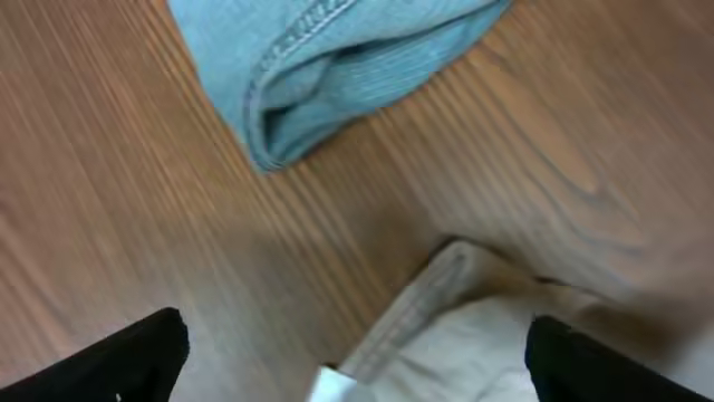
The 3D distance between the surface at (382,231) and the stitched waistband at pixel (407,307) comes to 1.6 inches.
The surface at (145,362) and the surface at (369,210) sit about 5.2 inches from each other.
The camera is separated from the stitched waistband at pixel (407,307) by 7.5 inches.
